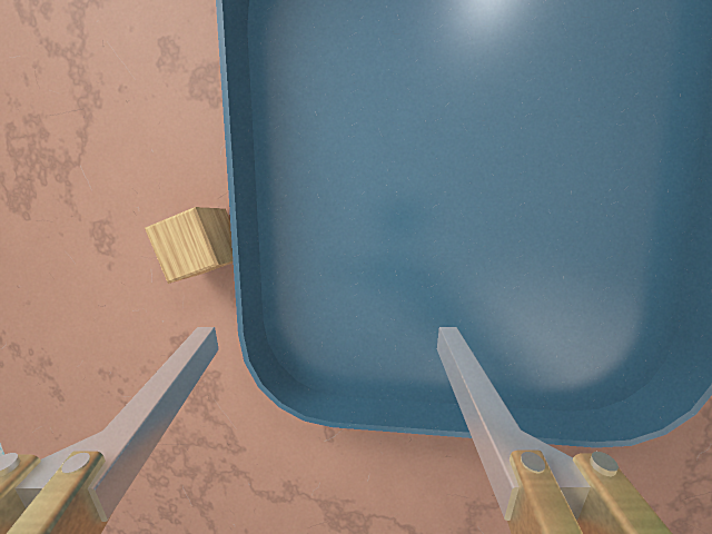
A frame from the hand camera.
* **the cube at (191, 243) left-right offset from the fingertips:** 8.8 centimetres to the left
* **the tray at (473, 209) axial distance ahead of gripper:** 9.6 centimetres
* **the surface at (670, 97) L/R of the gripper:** right
